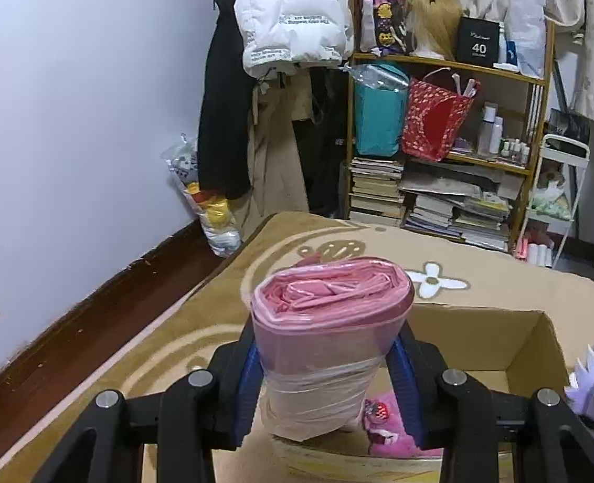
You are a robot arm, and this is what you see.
### Point to an open cardboard box, then give the depth in mm.
(536, 347), 251 mm

### nearer the camera? point (453, 254) or the loaded shelf at (452, 143)
point (453, 254)

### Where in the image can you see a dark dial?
no dark dial visible

### Where in the image can you see the pink plush?
(392, 426)

### quick q: point (563, 189) under 1700 mm from the cam? (Y/N)
Y

### Estimate the camera's range to the tan patterned blanket at (489, 274). Measure in mm. Digits only.
478

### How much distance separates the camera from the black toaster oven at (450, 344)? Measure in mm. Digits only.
no black toaster oven in this image

